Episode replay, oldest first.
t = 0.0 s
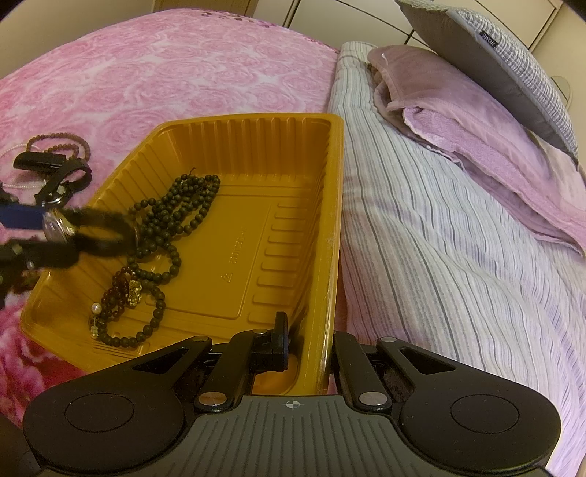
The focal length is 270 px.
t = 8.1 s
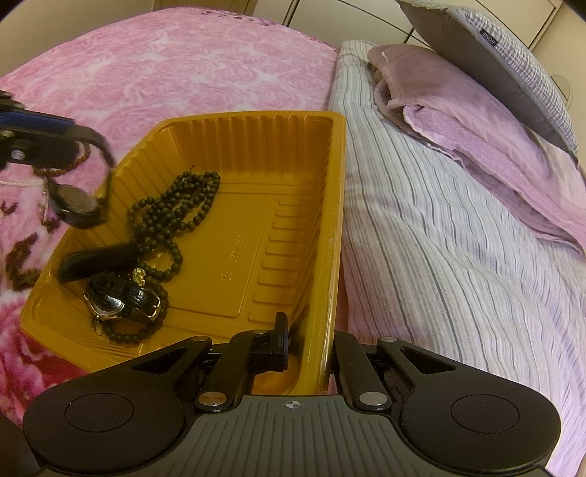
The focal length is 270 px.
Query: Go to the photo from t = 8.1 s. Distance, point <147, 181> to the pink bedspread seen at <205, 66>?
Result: Around 43.0 cm.
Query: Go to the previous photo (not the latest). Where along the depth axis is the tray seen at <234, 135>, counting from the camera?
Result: Around 26.7 cm.
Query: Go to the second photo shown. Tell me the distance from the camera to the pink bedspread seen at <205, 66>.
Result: Around 49.3 cm.
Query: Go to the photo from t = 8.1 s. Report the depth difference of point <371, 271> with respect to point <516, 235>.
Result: Around -5.1 cm.
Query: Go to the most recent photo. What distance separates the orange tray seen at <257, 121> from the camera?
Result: Around 25.4 cm.
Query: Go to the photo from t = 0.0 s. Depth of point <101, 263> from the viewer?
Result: Around 19.1 cm.
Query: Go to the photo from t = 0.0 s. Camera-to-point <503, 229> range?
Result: Around 25.4 cm.
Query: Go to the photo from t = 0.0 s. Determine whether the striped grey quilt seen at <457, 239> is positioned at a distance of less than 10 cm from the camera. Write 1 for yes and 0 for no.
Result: 0
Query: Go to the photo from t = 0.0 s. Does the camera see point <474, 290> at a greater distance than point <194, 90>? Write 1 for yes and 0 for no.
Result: 0
